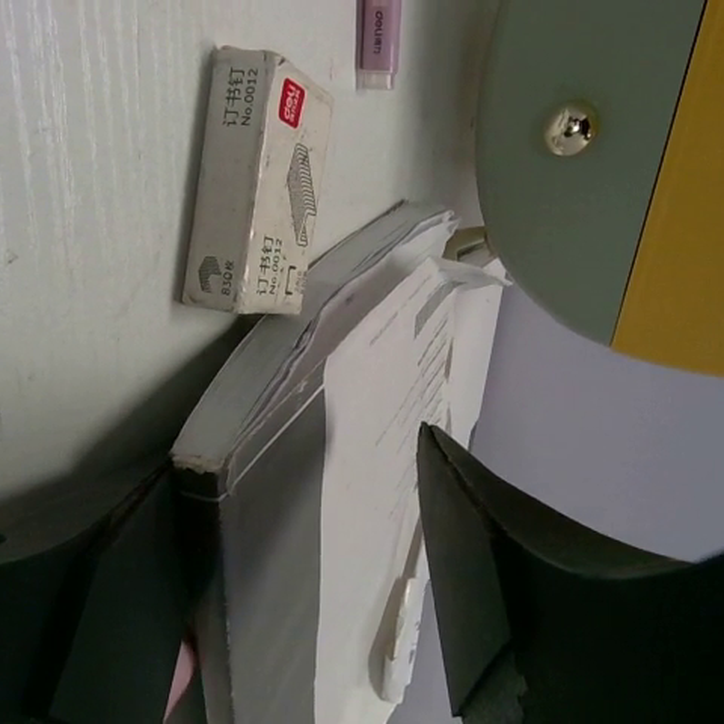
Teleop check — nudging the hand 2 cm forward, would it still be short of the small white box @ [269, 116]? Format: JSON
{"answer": true}
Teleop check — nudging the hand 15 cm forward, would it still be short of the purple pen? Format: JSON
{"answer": false}
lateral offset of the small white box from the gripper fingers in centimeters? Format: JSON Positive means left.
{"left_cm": 0.8}
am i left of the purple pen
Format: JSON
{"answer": true}
